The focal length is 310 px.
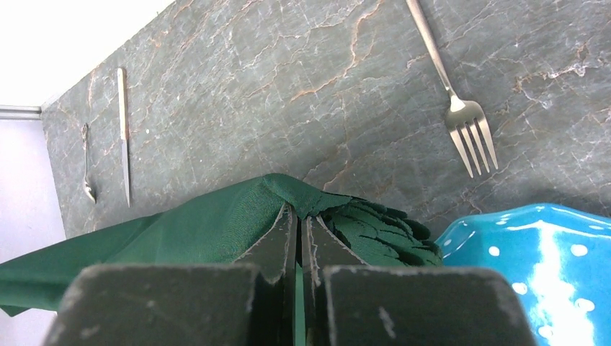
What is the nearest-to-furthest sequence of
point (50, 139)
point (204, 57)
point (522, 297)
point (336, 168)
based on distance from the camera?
point (522, 297), point (336, 168), point (204, 57), point (50, 139)

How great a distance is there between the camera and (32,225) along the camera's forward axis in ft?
2.558

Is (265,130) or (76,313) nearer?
(76,313)

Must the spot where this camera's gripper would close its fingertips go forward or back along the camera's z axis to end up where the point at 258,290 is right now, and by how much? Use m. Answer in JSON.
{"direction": "back", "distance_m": 0.111}

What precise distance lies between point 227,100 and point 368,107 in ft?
0.608

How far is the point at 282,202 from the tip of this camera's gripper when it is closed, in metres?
0.011

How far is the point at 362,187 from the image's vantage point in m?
0.293

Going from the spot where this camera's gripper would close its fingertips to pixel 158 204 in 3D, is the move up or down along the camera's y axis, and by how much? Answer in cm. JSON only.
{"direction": "down", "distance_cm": 3.2}

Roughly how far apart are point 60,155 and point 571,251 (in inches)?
35.65

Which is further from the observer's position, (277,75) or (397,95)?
(277,75)

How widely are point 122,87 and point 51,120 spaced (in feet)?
1.184

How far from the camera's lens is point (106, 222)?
0.621 m

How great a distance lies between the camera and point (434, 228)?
261 mm

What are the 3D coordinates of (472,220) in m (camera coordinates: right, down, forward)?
(0.121, 0.033, 0.222)

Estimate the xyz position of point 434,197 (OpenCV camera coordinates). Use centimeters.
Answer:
(10.8, 1.9, 25.8)

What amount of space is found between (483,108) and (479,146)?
0.095 ft

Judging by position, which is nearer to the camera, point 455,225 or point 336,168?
point 455,225

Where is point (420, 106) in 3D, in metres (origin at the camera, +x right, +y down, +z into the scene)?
(0.096, -0.056, 0.255)

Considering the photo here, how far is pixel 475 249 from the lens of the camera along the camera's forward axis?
0.235 metres

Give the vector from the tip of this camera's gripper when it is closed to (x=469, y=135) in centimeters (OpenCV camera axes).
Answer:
(12.8, -4.6, 8.7)

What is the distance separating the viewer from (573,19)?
197 millimetres

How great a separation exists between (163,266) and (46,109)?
932mm

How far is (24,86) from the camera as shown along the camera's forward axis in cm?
66.1

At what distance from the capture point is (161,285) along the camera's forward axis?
3.3 centimetres

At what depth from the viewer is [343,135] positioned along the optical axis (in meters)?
0.299

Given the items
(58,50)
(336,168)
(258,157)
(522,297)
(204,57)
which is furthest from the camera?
(58,50)

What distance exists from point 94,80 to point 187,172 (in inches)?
12.23
